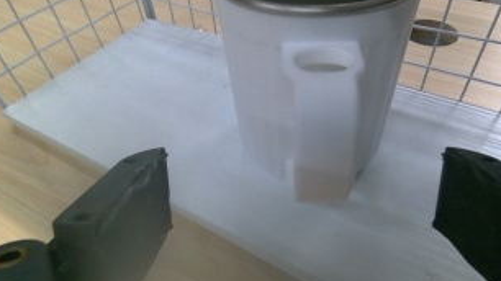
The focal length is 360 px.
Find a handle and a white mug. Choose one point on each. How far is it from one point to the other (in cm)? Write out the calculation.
Handle: pixel (323, 64), depth ≈ 12.3 cm
White mug: pixel (303, 100), depth ≈ 11.0 cm
Offset across the image ≈ 1.6 cm
Depth offset = 12.3 - 11.0 = 1.3 cm
Total distance = sqrt(offset across the image^2 + depth offset^2) = sqrt(1.6^2 + 1.3^2) = 2.1 cm
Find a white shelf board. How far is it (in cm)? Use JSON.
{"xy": [143, 98], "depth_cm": 25.3}
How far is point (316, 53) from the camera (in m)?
0.12
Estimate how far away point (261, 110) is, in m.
0.16
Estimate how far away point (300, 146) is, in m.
0.12
